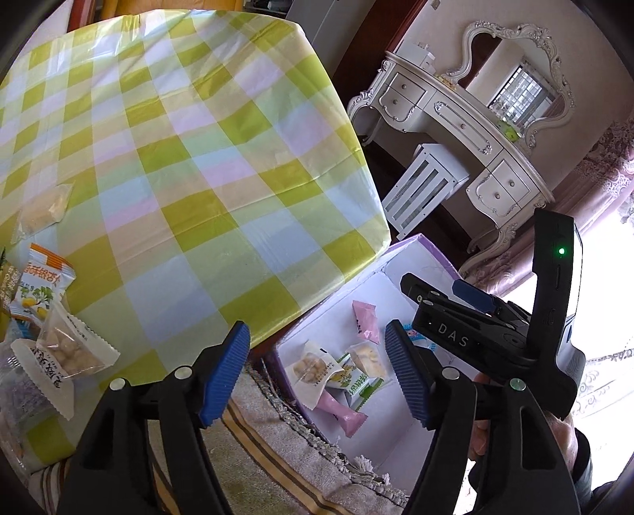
Q: Camera distance of the spot at column 190, row 348, in centimeters?
A: 14.4 cm
Q: Estimate the camera's range to the spot at column 452, row 319. I need it in centimeters.
A: 12.5 cm
Q: Let me know the depth of the spot at column 422, row 210. I need it in centimeters.
A: 112.0 cm
